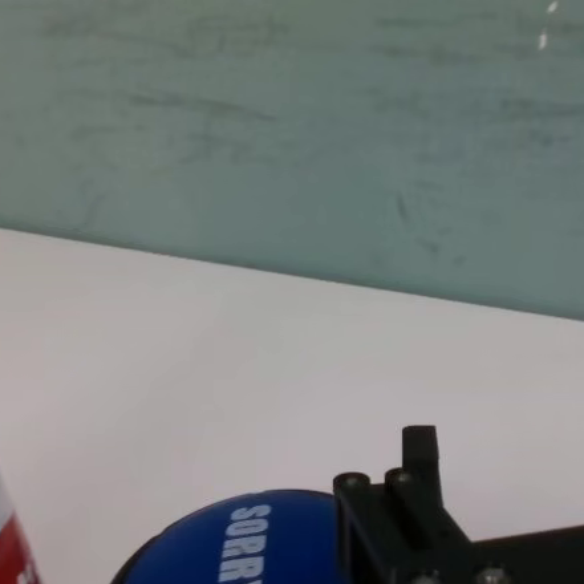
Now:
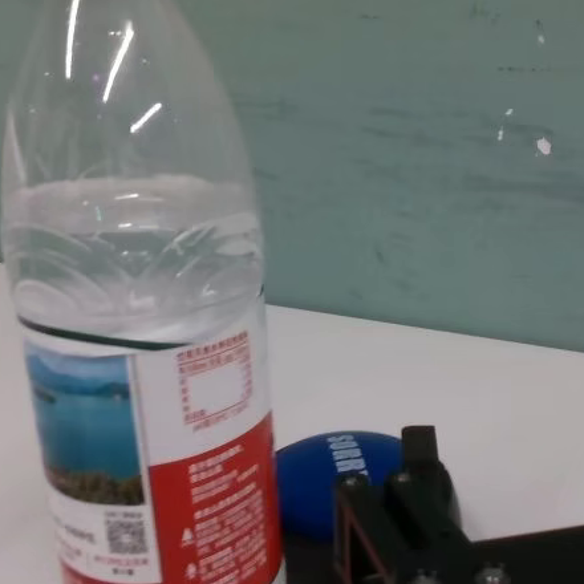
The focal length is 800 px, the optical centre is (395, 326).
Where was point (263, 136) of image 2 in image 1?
[253, 66]
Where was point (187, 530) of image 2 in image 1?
out of view
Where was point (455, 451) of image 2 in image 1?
[464, 495]
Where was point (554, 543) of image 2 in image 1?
on the gripper
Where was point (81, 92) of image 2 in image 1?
out of view
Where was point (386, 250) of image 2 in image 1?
[410, 204]
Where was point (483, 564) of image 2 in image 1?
on the gripper
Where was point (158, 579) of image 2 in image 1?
out of view
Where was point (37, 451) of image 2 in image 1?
out of view
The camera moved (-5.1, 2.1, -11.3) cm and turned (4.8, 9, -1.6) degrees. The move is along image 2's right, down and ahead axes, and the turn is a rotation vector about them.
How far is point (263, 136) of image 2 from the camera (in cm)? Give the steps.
Same point in image 1: (253, 66)
Lens distortion: small
With the camera's turn undone = (253, 66) rotated by (-4.8, -9, 1.6) degrees = (130, 124)
Disparity in x = 130 - 263 = -133 px
Pixels from centre = 130 - 395 = -265 px
Depth = (focal length * move right - pixels from centre * move ahead) / disparity = (800 * (-5.1) - (-265) * (-11.3)) / (-133) = (-4080 - 2994.5) / (-133) = -7074.5 / (-133) = 53.2 cm
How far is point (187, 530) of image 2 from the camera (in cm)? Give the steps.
Same point in image 1: out of view, so can't triangulate
Depth: about 21.3 cm
